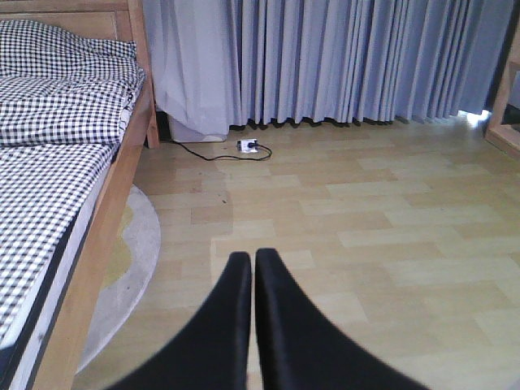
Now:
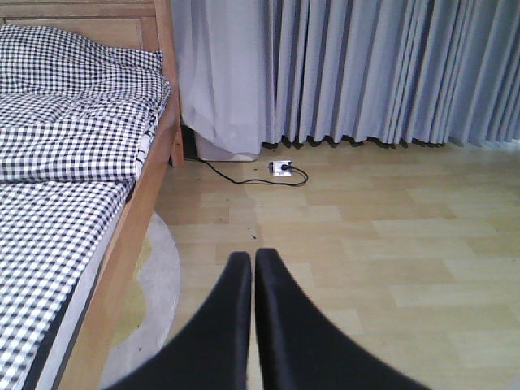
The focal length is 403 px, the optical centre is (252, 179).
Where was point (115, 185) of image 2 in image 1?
[102, 146]
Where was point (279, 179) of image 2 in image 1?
[246, 155]
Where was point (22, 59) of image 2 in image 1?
[8, 49]
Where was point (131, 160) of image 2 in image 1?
[115, 125]
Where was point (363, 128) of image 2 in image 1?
[320, 110]
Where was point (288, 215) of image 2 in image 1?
[253, 184]
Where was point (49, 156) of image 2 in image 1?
[45, 123]
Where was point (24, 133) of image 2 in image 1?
[22, 105]
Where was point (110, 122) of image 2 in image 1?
[94, 96]
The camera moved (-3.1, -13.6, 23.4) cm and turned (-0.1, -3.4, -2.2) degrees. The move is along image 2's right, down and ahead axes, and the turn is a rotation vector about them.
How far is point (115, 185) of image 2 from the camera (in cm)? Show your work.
Same point in image 1: (102, 146)
Lens distortion: small
With the camera's turn undone = (102, 146) rotated by (0.1, 3.4, 2.2) degrees = (130, 141)
Shift in y = 141 - 185 = -44 px
Pixels from centre = 141 - 179 = -38 px
Depth = (focal length * move down - pixels from centre * move ahead) / shift = (403 * (-13.6) - (-38) * 23.4) / (-44) = (-5480.8 - (-889.2)) / (-44) = -4591.6 / (-44) = 104.4 cm
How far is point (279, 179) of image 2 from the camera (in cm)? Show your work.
Same point in image 1: (246, 155)
Lens distortion: small
With the camera's turn undone = (246, 155) rotated by (0.1, 3.4, 2.2) degrees = (271, 155)
Shift in y = 155 - 179 = -24 px
Pixels from centre = 155 - 179 = -24 px
Depth = (focal length * move down - pixels from centre * move ahead) / shift = (403 * (-13.6) - (-24) * 23.4) / (-24) = (-5480.8 - (-561.6)) / (-24) = -4919.2 / (-24) = 205.0 cm
